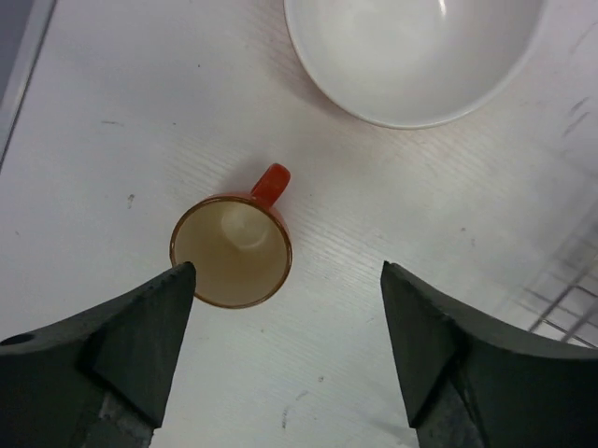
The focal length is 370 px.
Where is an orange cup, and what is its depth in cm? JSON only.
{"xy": [231, 252], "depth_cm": 23.8}
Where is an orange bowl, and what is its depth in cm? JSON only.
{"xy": [411, 56], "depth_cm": 20.1}
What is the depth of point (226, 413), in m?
0.292
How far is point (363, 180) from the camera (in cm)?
23.3
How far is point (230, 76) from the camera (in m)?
0.215
